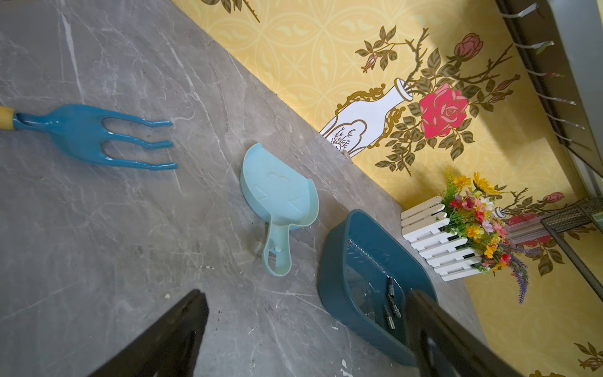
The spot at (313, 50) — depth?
45.6 centimeters
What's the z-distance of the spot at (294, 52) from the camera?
46.2 centimeters
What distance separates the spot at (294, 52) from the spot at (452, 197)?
50.6 centimeters
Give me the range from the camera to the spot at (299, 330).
26.3 centimeters
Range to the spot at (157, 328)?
7.1 centimeters
